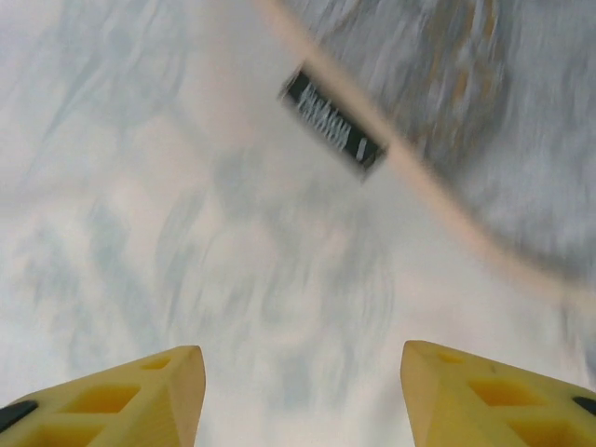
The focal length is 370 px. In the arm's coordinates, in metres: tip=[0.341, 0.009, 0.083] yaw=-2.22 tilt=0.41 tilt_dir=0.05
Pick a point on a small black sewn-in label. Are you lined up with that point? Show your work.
Small black sewn-in label: pixel (332, 132)
Spot straight below the gripper: (345, 282)
Gap right in the picture ~ -0.005 m
Gap up in the picture ~ 0.065 m
Picture right, in the arm's axes = (cos(yaw), sin(yaw)) = (cos(-2.22), sin(-2.22)) = (-0.605, -0.797)
Picture up, in the arm's axes = (-sin(yaw), cos(yaw)) = (0.797, -0.605)
Move = gap right * picture right + gap up * picture up = -0.005 * (-0.605, -0.797) + 0.065 * (0.797, -0.605) = (0.055, -0.035) m
New position = tip + move = (0.341, 0.009) + (0.055, -0.035) = (0.396, -0.026) m
Distance to move = sqrt(0.055**2 + (-0.035)**2) = 0.065 m
Lined up (within 0.02 m)? 0.065 >= 0.02, so no
